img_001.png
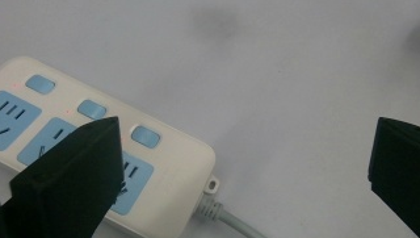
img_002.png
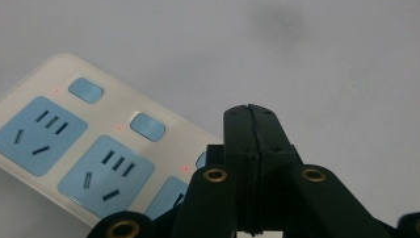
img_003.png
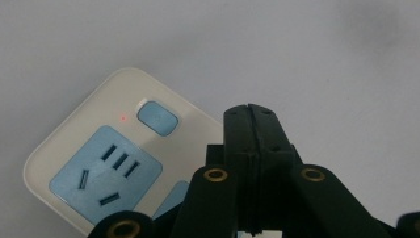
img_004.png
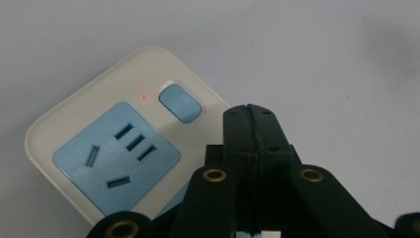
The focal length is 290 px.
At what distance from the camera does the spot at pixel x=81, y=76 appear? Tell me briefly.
About 14.7 cm.
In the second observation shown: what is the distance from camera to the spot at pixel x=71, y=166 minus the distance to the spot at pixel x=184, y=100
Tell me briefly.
Looks like -6.1 cm.
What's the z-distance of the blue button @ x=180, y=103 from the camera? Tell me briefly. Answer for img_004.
Around 12.1 cm.
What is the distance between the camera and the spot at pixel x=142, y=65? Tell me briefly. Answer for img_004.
Approximately 12.4 cm.
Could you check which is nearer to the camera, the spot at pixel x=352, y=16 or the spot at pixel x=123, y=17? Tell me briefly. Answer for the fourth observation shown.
Going with the spot at pixel x=123, y=17.
